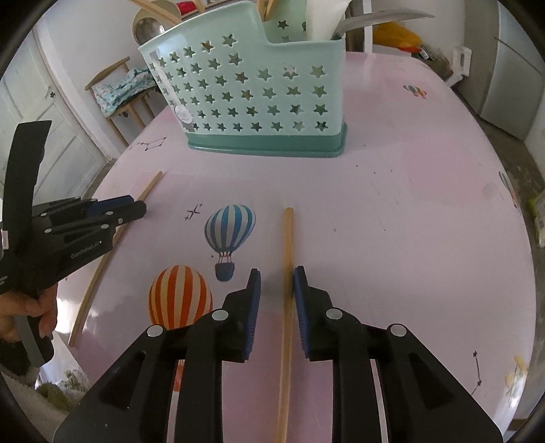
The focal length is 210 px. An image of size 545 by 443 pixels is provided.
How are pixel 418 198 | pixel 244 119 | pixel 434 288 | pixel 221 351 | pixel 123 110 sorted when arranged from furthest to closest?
pixel 123 110, pixel 244 119, pixel 418 198, pixel 434 288, pixel 221 351

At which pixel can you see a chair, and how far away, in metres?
[128, 110], 0.848 metres

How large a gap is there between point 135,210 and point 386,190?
0.22 meters

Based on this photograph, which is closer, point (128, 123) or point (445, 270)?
point (445, 270)

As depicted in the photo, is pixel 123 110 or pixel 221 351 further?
pixel 123 110

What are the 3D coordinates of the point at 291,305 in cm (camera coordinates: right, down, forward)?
(0.8, 5.0, 12.2)

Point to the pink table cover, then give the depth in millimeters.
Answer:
(391,211), 144 millimeters

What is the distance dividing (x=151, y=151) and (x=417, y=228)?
12.86 inches

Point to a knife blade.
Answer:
[385, 17]

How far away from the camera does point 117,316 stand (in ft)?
0.44

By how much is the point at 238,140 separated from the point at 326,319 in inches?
6.90

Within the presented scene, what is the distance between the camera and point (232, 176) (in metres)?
0.19

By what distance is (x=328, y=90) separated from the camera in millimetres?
128

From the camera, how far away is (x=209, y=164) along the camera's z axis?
20.3cm

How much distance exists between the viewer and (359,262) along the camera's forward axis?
12.9 centimetres

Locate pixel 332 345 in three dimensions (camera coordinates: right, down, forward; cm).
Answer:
(2.0, 4.4, 6.6)

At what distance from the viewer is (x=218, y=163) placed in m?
0.20

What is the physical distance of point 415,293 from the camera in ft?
0.36

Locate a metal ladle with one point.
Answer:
(149,25)

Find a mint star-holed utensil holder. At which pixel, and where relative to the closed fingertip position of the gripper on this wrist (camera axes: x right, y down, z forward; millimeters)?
(258, 102), offset (-17, -135, 19)

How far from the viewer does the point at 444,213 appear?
133mm

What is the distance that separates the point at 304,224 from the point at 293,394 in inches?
4.61
